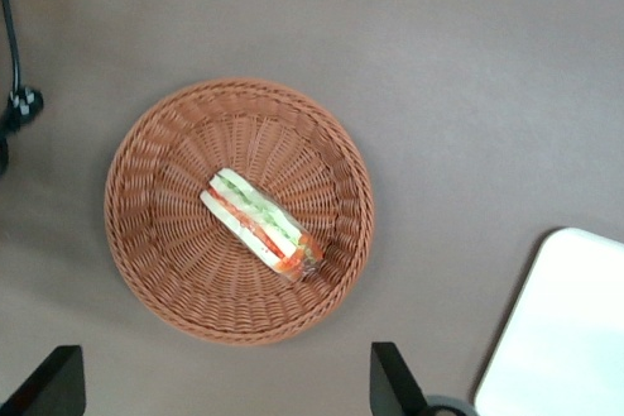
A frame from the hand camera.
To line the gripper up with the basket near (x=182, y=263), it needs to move 11 centimetres left.
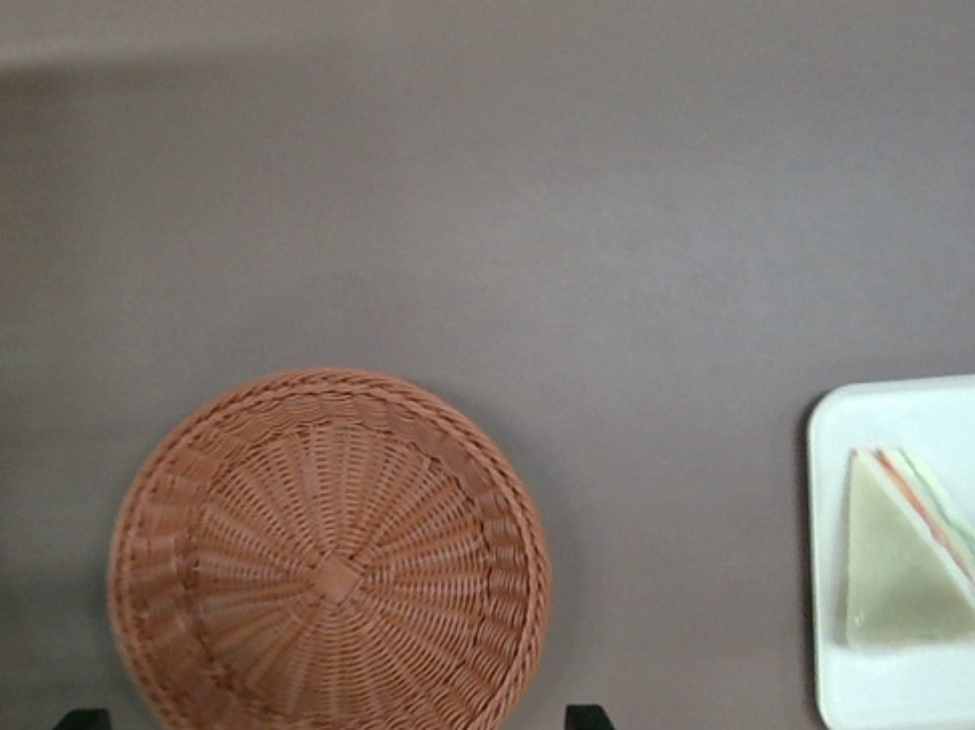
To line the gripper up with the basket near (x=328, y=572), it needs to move 6 centimetres left.
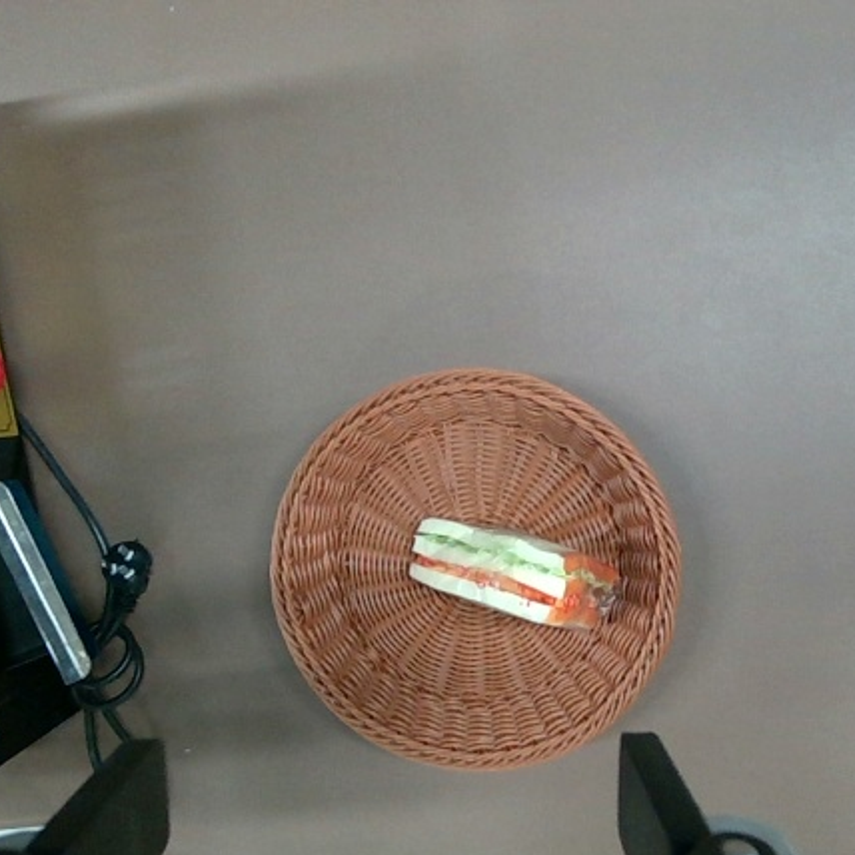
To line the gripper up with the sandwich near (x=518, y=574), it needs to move 3 centimetres right.
